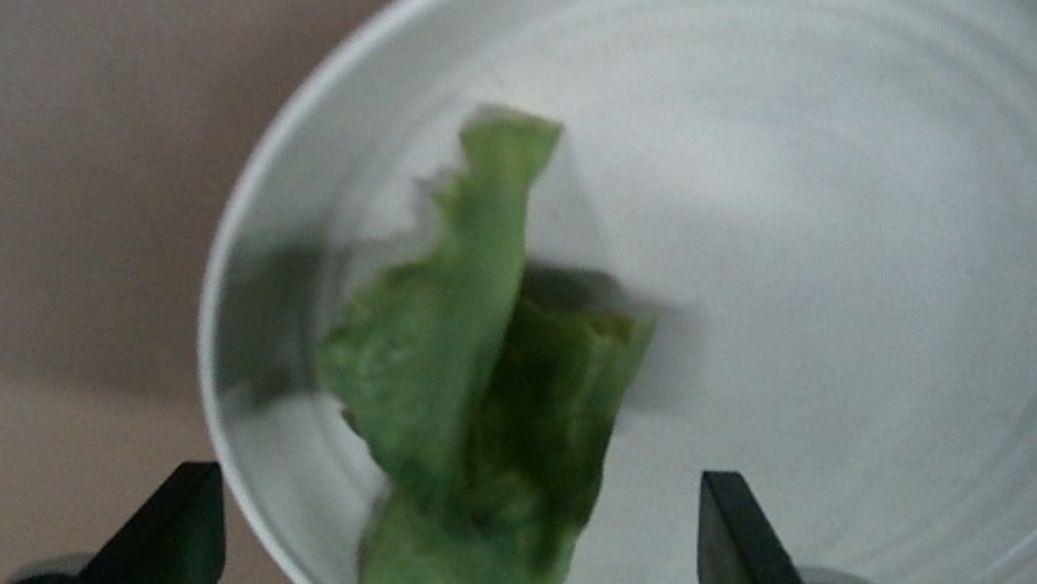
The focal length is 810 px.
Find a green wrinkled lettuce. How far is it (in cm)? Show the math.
Position in the image: (480, 393)
Opposite edges: (321, 356), (609, 434)
Size in the image = √((609 − 321)² + (434 − 356)²) = 298 px
Real size ≈ 5.8 cm
Distance = focal length × real size / size in the image = 810 × 5.8 / 298 = 15.8 cm
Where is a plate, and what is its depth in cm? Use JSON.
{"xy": [866, 147], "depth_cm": 15.1}
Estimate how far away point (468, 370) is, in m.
0.149
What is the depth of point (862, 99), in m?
0.146
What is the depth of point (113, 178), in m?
0.167
